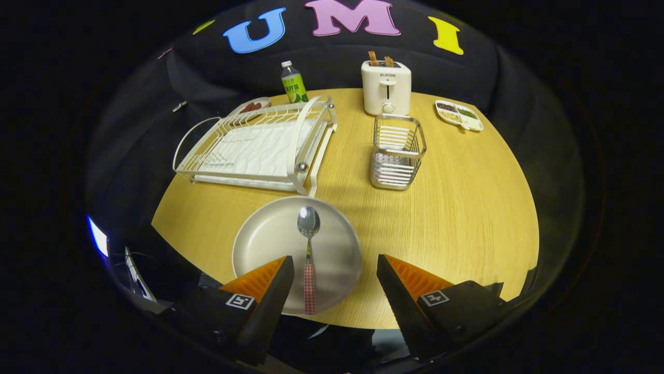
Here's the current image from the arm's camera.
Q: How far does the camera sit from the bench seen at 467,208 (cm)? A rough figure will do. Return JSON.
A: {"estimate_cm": 23}
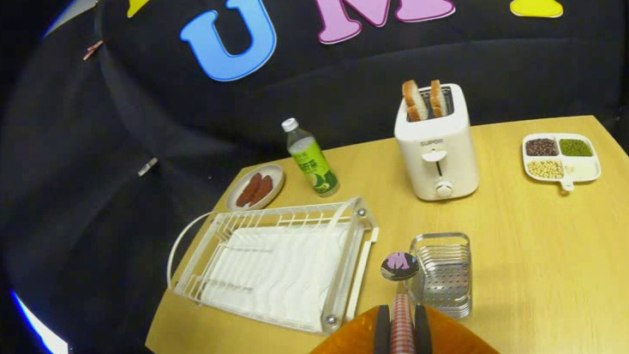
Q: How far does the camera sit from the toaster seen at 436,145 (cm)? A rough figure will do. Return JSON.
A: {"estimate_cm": 39}
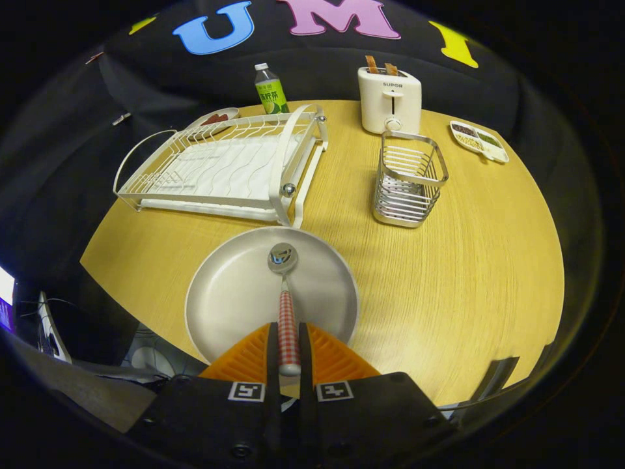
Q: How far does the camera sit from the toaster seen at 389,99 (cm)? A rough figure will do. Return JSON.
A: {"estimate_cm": 30}
